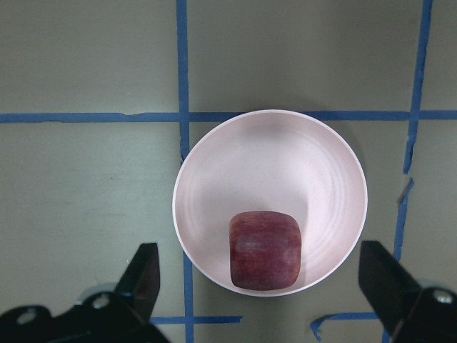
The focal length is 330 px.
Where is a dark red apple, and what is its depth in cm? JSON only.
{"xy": [265, 237], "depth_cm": 29.5}
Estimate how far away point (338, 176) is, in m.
0.348
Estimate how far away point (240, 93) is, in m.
0.339
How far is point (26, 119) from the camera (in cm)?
33.9
